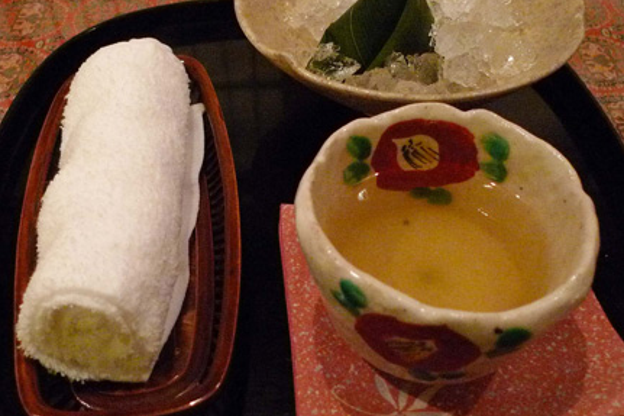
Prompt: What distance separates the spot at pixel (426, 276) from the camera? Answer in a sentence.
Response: The camera is separated from the spot at pixel (426, 276) by 8.7 in.

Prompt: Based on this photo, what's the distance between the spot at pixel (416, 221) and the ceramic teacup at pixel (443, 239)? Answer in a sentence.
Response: The straight-line distance between the spot at pixel (416, 221) and the ceramic teacup at pixel (443, 239) is 0.4 in.

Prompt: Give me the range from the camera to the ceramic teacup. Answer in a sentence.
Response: From where the picture was taken, the ceramic teacup is about 9.2 in away.

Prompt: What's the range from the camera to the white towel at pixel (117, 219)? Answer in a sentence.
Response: The distance from the camera to the white towel at pixel (117, 219) is 8.9 in.

